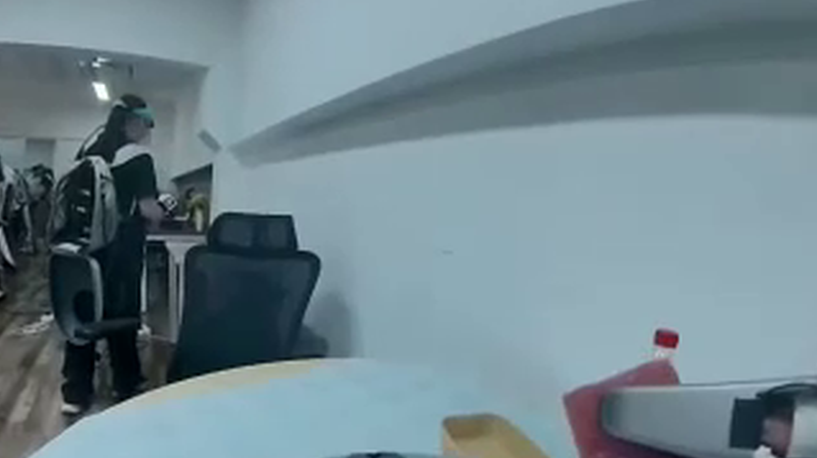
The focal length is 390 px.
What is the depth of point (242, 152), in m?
2.86
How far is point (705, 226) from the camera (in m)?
0.54
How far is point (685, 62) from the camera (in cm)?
53.9
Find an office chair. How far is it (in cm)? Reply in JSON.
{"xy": [242, 295], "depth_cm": 143.0}
